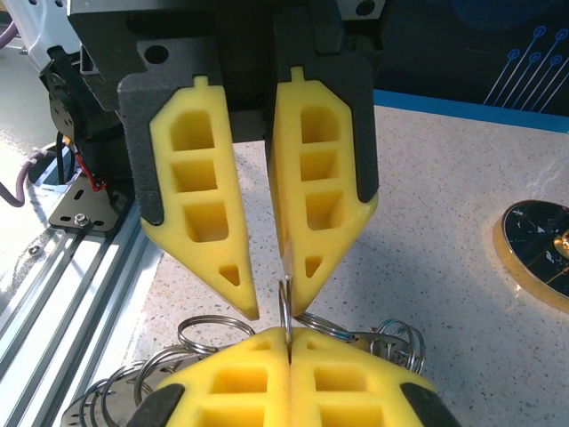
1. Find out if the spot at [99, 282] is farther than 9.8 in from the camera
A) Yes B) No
A
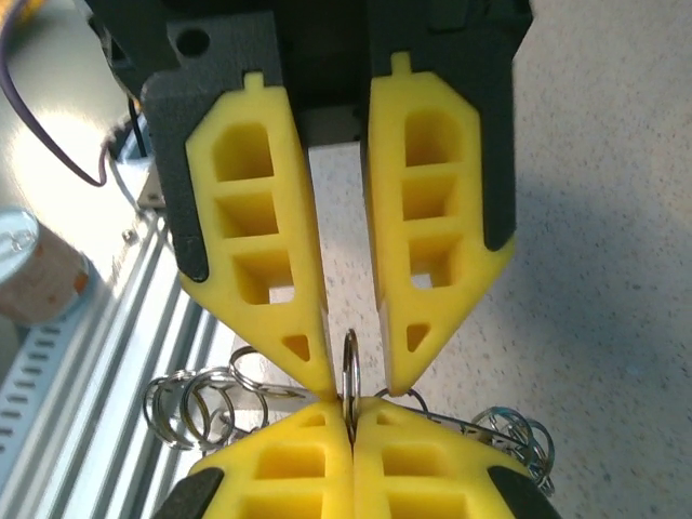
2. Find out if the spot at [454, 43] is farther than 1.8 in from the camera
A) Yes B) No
A
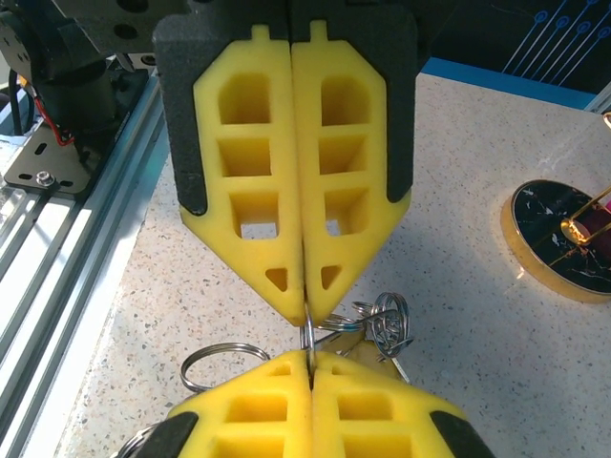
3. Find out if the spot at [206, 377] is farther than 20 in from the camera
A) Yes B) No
B
